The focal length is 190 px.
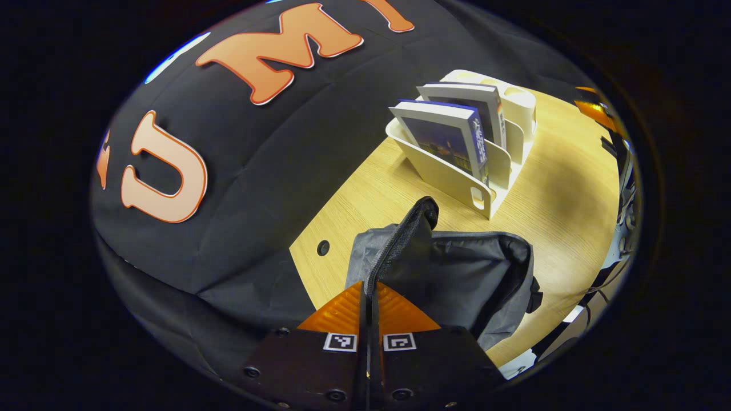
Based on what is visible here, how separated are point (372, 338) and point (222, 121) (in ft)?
1.627

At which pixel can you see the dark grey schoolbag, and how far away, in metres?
[457, 274], 0.301 metres

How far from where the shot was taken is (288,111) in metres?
0.361

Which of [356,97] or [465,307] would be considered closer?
[465,307]

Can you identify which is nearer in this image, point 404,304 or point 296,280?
point 404,304

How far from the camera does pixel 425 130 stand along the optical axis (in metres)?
0.283

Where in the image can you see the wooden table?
(548, 217)

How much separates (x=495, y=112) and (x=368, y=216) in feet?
1.426

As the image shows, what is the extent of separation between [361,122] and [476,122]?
0.398 m

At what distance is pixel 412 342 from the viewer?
60 millimetres

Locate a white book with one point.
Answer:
[465, 105]

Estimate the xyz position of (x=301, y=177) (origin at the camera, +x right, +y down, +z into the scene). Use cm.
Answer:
(-18.9, -11.5, 51.9)

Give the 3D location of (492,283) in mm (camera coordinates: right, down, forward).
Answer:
(237, 153, 249)

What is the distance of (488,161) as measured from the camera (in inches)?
11.49

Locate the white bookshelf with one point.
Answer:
(457,177)

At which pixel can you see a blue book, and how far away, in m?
(442, 137), 0.262 m

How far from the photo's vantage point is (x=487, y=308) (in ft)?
0.753

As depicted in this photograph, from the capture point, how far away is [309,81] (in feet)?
1.081

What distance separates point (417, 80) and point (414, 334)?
2.446 ft

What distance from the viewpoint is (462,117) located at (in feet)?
0.594

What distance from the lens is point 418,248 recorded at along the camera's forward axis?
0.585 feet

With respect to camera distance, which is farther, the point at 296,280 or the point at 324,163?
the point at 296,280
